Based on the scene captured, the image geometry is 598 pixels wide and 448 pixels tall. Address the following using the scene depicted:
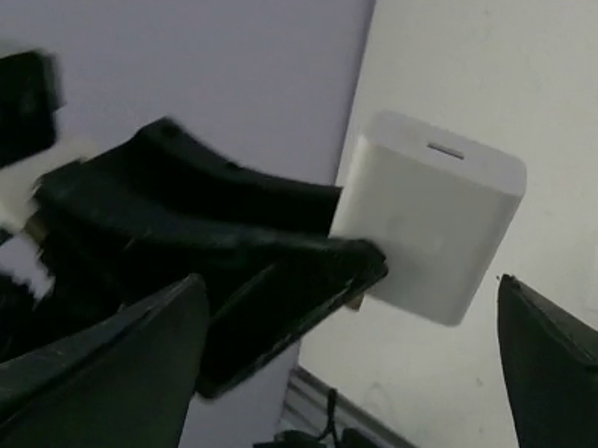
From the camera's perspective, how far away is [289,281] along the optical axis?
0.201 meters

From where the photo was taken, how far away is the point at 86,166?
0.228 meters

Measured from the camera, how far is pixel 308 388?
2.676 ft

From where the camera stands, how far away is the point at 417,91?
2.353ft

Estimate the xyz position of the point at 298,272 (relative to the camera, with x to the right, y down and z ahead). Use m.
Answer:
(0.000, 0.016, 0.198)

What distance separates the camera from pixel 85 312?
236mm

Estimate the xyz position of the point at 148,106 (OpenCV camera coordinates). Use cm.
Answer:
(-19.2, -15.2, 79.4)

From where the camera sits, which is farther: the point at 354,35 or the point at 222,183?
the point at 354,35

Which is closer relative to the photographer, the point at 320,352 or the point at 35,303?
the point at 35,303

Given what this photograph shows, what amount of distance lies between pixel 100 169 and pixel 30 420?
17.0 cm

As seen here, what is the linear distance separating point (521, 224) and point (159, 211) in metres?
0.375

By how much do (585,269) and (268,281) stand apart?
1.043 feet

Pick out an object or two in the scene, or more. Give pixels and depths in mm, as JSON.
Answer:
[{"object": "charger", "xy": [429, 217], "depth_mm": 182}]

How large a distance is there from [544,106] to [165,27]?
51.1cm

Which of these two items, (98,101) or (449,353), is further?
(98,101)

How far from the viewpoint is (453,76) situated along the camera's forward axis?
650mm

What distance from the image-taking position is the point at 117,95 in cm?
77.9

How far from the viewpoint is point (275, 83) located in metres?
0.857
